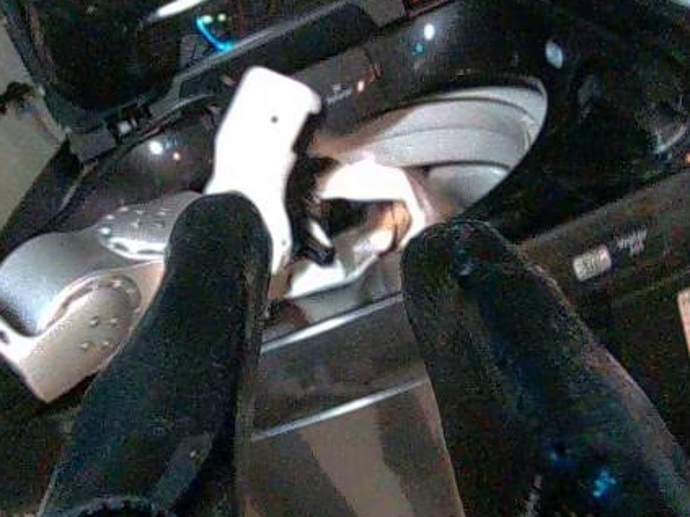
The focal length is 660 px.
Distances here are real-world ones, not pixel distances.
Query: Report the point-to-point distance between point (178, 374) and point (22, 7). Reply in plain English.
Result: I get 68.3 cm.
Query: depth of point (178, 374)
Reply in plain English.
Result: The depth is 6.2 cm.
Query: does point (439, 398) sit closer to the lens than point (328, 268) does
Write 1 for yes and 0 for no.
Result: 1
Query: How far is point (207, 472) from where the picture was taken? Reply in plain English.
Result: It's 5.8 cm away.
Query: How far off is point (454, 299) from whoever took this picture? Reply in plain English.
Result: Its depth is about 8.7 cm.
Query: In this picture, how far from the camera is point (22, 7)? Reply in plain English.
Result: Roughly 61.2 cm.
